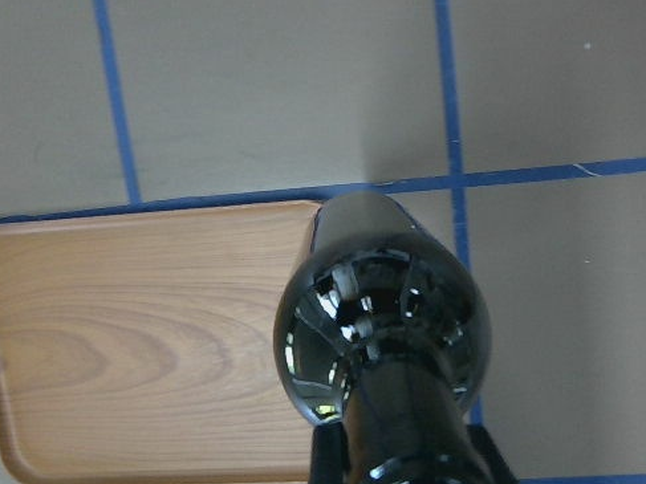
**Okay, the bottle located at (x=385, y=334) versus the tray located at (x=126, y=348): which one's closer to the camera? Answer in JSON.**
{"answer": "bottle"}

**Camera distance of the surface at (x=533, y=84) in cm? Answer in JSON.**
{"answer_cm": 42.3}

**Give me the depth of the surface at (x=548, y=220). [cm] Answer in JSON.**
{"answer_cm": 43.8}

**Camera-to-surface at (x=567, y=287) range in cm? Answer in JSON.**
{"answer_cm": 44.4}

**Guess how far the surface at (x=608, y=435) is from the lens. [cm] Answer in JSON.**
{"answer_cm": 45.9}

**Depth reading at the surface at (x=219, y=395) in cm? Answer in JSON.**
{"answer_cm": 49.6}

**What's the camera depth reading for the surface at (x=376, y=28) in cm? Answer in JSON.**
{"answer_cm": 43.2}

